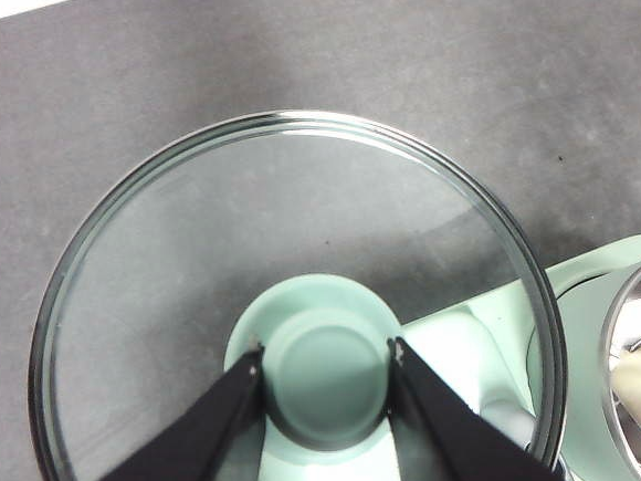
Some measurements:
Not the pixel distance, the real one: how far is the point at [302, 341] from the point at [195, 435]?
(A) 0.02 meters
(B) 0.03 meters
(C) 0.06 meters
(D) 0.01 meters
(B)
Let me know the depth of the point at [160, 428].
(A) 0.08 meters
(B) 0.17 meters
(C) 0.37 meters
(C)
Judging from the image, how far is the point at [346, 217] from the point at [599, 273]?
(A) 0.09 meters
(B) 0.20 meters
(B)
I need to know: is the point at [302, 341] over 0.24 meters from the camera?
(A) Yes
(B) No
(B)
